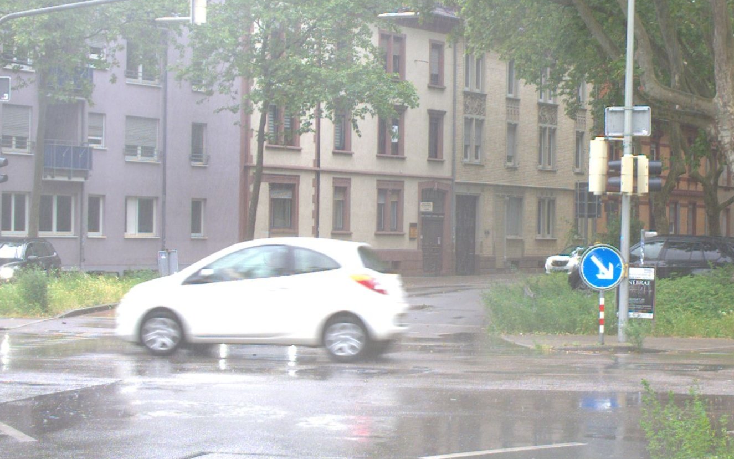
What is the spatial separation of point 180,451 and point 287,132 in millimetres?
55856

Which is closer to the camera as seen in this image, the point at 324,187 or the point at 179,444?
the point at 179,444

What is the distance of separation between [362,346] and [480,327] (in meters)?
11.5

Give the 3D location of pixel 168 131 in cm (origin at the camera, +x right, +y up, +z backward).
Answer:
(-717, 353, -6859)

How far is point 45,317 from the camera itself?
33.3 meters

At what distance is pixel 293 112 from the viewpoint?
247ft

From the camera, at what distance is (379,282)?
22.6m

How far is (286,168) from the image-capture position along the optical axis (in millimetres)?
74489

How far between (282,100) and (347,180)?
1199 cm

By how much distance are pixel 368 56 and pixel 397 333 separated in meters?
44.7

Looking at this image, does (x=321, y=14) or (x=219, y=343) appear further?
(x=321, y=14)

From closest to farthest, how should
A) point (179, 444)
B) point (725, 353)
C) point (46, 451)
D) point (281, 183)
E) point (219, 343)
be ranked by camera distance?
point (179, 444)
point (219, 343)
point (725, 353)
point (46, 451)
point (281, 183)

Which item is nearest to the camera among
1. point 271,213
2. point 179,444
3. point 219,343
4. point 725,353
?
point 179,444

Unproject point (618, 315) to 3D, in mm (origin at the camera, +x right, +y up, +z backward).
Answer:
(3663, -1238, -27602)

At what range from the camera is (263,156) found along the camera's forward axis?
73201 mm

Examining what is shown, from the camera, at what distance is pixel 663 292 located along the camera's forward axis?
105 ft

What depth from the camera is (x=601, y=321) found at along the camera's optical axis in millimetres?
32335

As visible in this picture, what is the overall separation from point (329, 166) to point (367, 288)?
54440 millimetres

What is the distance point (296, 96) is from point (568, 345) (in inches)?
1480

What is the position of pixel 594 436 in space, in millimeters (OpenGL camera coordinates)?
(3305, -2986, -27494)

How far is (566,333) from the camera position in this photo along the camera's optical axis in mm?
32180

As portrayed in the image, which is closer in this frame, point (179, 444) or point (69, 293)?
point (179, 444)

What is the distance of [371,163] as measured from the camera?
7997cm
